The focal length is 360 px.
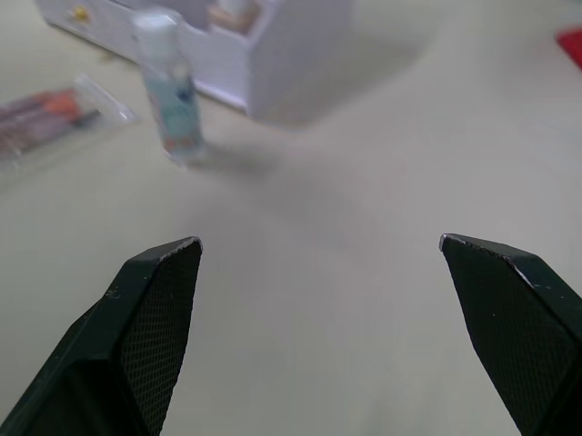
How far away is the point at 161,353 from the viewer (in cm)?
7.0

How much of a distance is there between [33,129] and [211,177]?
0.15 m

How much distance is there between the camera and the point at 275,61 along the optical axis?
305 millimetres

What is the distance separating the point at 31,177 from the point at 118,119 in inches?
3.09

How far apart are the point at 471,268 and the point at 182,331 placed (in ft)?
0.23

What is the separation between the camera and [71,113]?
0.29 m

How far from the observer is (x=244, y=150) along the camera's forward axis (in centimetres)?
28.3

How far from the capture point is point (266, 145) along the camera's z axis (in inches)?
11.34

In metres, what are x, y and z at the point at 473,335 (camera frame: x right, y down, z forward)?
(0.044, 0.030, 0.087)

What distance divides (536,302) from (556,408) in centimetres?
1.7

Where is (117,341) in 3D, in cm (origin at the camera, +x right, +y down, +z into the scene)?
(-2.8, 2.0, 5.6)

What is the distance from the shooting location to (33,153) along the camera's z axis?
261 mm

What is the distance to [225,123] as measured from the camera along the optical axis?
30.1cm

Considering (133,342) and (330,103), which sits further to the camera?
(330,103)

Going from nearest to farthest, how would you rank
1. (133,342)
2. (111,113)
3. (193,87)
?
1. (133,342)
2. (193,87)
3. (111,113)

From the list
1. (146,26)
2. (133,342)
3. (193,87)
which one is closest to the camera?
(133,342)

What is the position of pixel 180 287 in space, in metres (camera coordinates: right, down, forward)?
(-0.026, 0.018, 0.084)

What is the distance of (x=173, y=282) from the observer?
0.257ft

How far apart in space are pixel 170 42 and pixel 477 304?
20.8 cm

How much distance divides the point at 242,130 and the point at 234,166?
0.04m

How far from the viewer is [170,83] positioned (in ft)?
0.74

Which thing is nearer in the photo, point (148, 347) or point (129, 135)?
point (148, 347)
